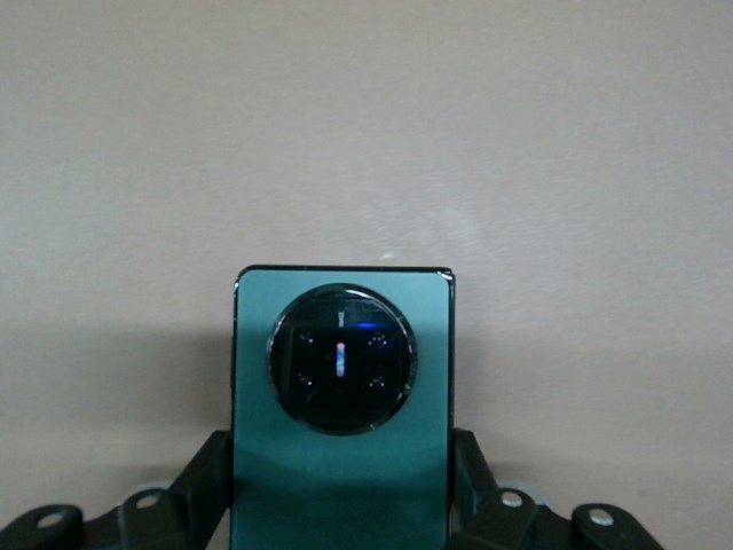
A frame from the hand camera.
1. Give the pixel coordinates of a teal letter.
I can't spot any teal letter.
